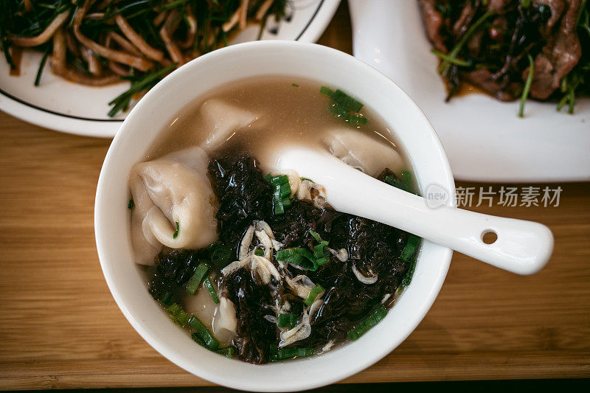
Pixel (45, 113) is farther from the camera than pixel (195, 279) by 2.0 inches.
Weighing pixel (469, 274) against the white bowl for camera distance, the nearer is the white bowl.
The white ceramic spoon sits 10.8 inches from the camera.
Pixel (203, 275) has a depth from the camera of 11.7 inches.
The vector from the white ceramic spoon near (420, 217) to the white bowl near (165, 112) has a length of 5.3 inches.
